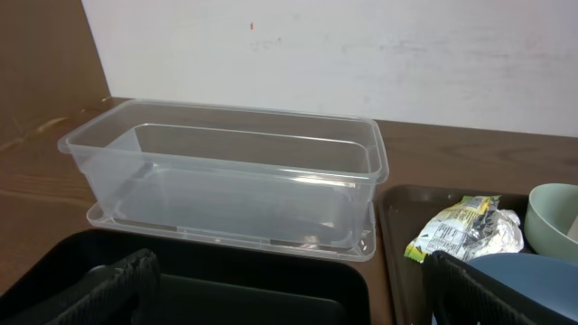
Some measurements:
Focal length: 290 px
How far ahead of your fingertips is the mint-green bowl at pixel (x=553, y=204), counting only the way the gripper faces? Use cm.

approximately 21.7 cm

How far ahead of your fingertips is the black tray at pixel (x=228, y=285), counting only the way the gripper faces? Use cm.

approximately 12.5 cm

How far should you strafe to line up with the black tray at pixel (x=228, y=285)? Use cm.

left 5.8 cm

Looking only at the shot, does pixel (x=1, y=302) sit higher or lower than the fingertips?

lower

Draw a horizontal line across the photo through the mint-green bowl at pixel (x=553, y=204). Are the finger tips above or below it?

below

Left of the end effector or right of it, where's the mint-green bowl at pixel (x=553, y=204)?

right

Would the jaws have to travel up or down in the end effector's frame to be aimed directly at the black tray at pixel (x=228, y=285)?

down

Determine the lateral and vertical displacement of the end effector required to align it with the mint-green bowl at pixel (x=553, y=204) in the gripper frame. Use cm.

right 31.1 cm, down 12.2 cm

